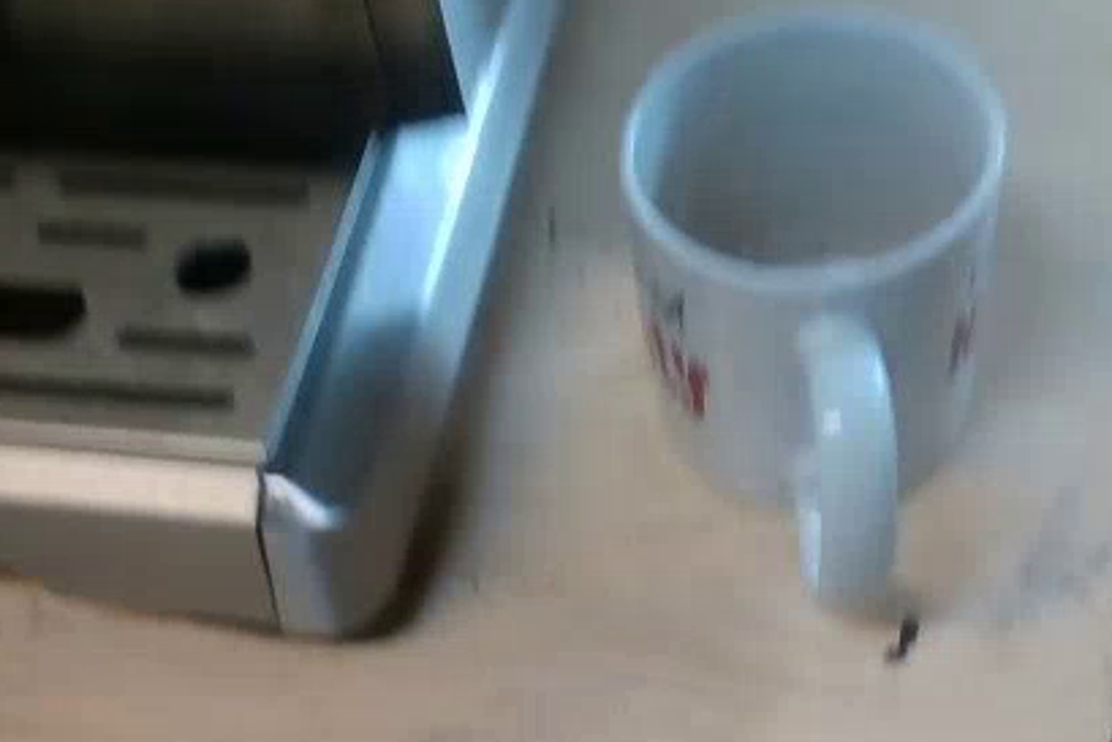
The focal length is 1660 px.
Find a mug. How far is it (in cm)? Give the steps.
Location: (822, 235)
Edges: (763, 500), (835, 11)
Apparent span = √((835 − 763)² + (500 − 11)²) = 494 px
Physical span ≈ 11.5 cm
Distance from the camera = focal length × physical span ÷ apparent span = 1660 × 11.5 ÷ 494 = 38.6 cm
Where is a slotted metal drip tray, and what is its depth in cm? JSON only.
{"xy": [99, 316], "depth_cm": 39.7}
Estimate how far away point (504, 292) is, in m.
0.46
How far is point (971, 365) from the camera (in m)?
0.40
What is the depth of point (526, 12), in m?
0.46
